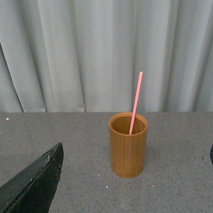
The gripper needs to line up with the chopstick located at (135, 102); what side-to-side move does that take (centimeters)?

right 2.9

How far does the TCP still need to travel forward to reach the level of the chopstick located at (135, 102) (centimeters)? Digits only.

27.4

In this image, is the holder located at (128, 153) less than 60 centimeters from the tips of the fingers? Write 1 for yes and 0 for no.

1

